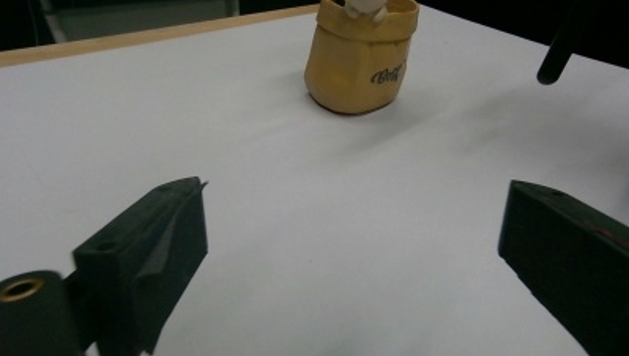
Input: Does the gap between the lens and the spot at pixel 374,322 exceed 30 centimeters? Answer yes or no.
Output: No.
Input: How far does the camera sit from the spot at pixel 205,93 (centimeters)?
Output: 28.7 centimeters.
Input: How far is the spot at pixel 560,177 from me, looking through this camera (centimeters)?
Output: 23.5 centimeters.
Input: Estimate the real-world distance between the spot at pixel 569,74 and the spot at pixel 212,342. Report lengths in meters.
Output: 0.450 meters.
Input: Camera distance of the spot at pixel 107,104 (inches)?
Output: 10.4 inches.
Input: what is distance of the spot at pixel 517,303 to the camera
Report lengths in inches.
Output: 6.2 inches.
